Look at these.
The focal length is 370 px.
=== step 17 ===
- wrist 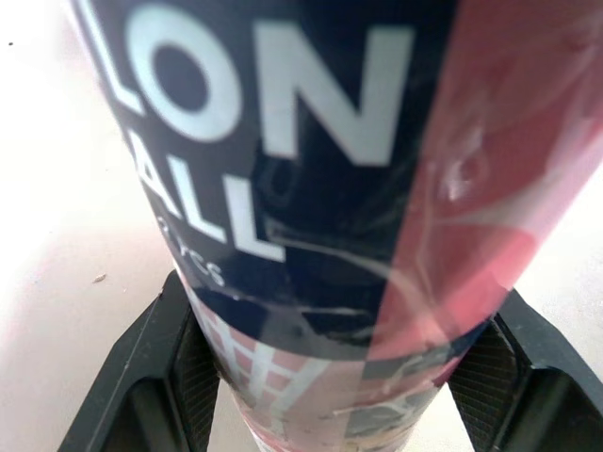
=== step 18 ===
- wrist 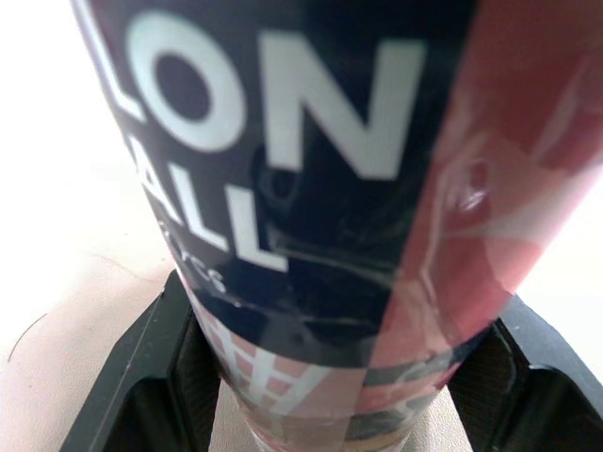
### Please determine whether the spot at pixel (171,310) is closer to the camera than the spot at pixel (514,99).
Nope.

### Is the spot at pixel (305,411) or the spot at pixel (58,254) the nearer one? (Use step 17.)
Closer: the spot at pixel (305,411)

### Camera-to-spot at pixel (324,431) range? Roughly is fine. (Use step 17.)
That's 66 millimeters.

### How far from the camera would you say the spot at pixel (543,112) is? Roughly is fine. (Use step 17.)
The spot at pixel (543,112) sits about 39 millimeters away.

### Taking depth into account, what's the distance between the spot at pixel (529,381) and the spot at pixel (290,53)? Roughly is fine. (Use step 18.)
Looks like 61 millimeters.

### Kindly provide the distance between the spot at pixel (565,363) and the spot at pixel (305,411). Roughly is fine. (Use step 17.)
About 43 millimeters.

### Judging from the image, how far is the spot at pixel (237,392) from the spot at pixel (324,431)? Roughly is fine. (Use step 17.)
Approximately 18 millimeters.

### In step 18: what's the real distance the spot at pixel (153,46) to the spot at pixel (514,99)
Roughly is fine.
My estimate is 39 millimeters.

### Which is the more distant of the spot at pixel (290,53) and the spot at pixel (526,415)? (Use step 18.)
The spot at pixel (526,415) is farther.

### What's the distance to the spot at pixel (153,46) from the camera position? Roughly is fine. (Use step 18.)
Estimated at 40 millimeters.

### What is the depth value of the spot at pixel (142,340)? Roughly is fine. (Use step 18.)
I'd say 64 millimeters.

